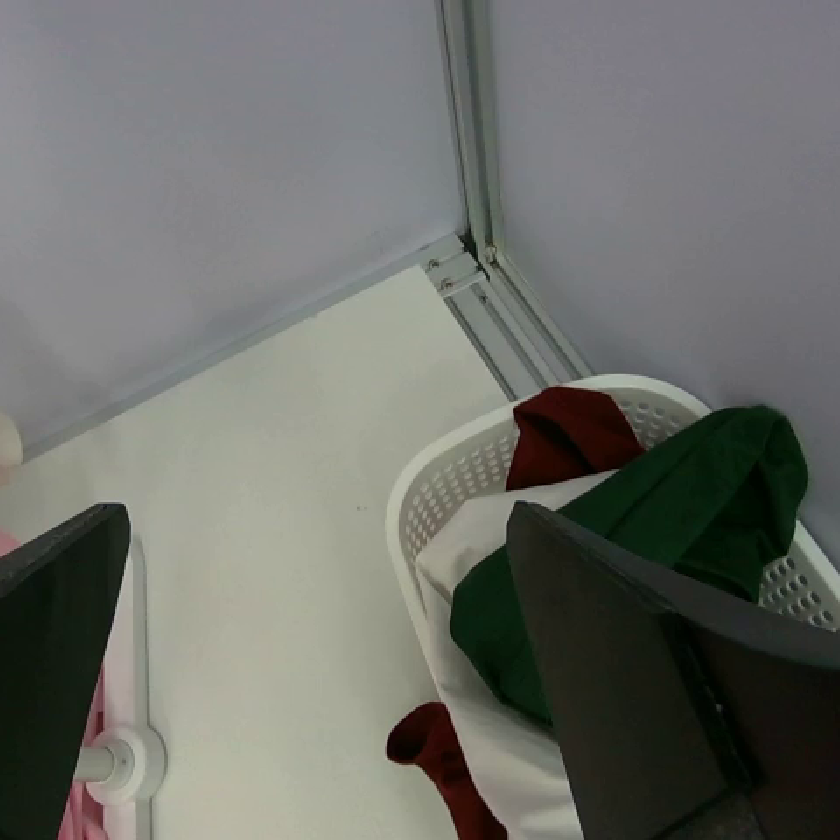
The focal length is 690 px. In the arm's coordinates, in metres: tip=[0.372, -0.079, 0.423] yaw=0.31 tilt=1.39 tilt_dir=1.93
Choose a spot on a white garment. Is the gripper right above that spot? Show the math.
White garment: pixel (515, 762)
Spot straight below the gripper: (462, 706)
Gap right in the image ≈ 0.028 m
Gap up in the image ≈ -0.032 m
Image right, in the arm's axes = (cos(yaw), sin(yaw)) = (cos(0.31), sin(0.31)) = (0.952, 0.305)
Image up, in the arm's axes = (-sin(yaw), cos(yaw)) = (-0.305, 0.952)
Move = gap right × image right + gap up × image up = 0.028 × (0.952, 0.305) + (-0.032) × (-0.305, 0.952) = (0.036, -0.022) m
New position = tip + move = (0.372, -0.079) + (0.036, -0.022) = (0.408, -0.101) m
Distance to move = √(0.036² + (-0.022)²) = 0.042 m
Lined up (within 0.02 m)? 0.042 ≥ 0.02, so no
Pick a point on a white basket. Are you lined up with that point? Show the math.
White basket: pixel (464, 464)
Spot straight below the gripper: (462, 706)
Gap right in the image ≈ 0.016 m
Gap up in the image ≈ 0.174 m
Image right, in the arm's axes = (cos(yaw), sin(yaw)) = (cos(0.31), sin(0.31)) = (0.952, 0.305)
Image up, in the arm's axes = (-sin(yaw), cos(yaw)) = (-0.305, 0.952)
Move = gap right × image right + gap up × image up = 0.016 × (0.952, 0.305) + 0.174 × (-0.305, 0.952) = (-0.038, 0.171) m
New position = tip + move = (0.372, -0.079) + (-0.038, 0.171) = (0.334, 0.092) m
Distance to move = √((-0.038)² + 0.171²) = 0.175 m
Lined up (within 0.02 m)? 0.175 ≥ 0.02, so no
